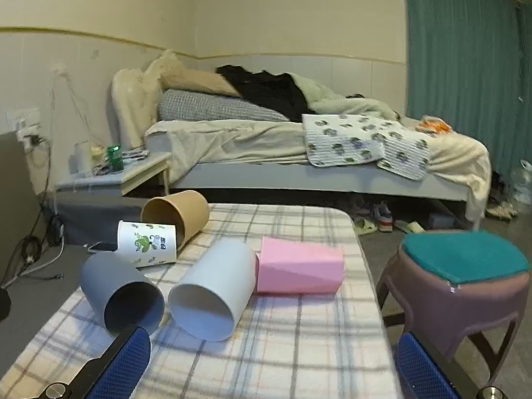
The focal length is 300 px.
Which lies at a shorter distance from the camera: the bed seen at 300,149 or the brown paper cup seen at 176,212?
Answer:
The brown paper cup
Which lies at a shorter distance from the camera: the printed white paper cup seen at 147,244 or the pink faceted cup seen at 300,273?
Answer:
The pink faceted cup
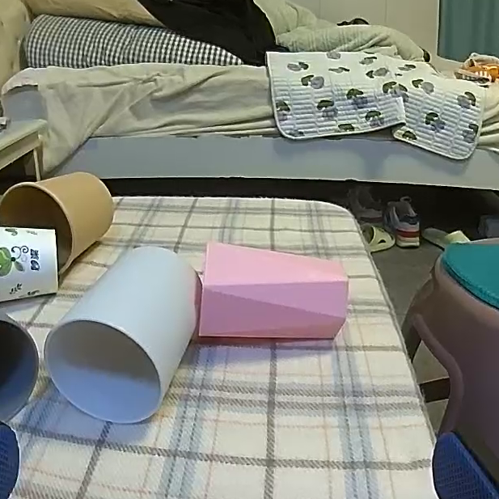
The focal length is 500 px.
Which lies at a shorter distance from the camera: the faceted pink cup seen at 269,292 or the brown paper cup seen at 59,215?
Answer:
The faceted pink cup
